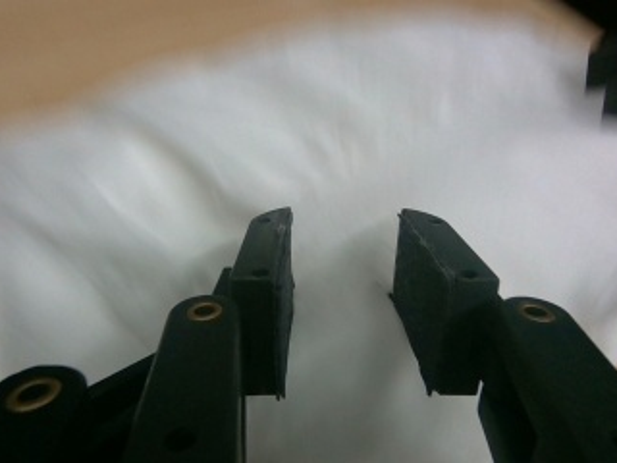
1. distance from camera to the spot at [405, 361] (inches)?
7 inches
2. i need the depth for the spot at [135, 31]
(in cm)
27 centimeters
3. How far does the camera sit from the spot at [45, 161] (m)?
0.20 meters
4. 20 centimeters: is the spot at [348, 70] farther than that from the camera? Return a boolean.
True
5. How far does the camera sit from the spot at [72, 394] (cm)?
6 centimeters
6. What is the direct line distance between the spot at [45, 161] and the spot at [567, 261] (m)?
0.27 meters
